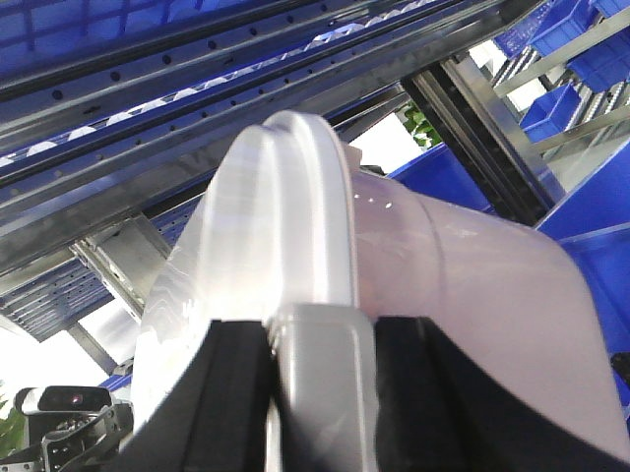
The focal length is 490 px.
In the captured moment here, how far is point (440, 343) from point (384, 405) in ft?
0.059

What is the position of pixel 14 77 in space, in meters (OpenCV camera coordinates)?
(-0.195, -0.093, 0.319)

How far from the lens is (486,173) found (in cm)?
98.7

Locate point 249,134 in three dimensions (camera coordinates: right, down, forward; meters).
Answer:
(-0.021, -0.028, 0.158)

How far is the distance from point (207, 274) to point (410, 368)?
0.308ft

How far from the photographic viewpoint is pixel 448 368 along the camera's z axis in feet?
0.290

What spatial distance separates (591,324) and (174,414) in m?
0.137

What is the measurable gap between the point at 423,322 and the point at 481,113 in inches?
36.79

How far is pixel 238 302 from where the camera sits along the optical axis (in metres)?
0.141

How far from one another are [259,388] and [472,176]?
985 mm

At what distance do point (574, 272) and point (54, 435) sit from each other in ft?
1.347

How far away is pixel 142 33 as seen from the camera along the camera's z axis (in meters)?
0.370

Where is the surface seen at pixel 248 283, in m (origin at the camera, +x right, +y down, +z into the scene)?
(-0.019, 0.018, 0.138)

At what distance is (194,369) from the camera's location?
0.295 feet

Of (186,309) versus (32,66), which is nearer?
(186,309)

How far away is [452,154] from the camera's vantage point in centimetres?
104.0

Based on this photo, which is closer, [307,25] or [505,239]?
[505,239]

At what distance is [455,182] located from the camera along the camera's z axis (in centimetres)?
103.7

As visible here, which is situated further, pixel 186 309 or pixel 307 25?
pixel 307 25

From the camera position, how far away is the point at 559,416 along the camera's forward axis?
0.138 m

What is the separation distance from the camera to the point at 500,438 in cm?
7.0

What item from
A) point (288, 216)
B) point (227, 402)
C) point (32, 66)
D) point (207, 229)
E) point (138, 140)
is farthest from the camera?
point (138, 140)

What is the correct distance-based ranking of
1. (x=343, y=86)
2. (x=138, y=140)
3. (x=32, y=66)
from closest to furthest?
(x=32, y=66) < (x=138, y=140) < (x=343, y=86)
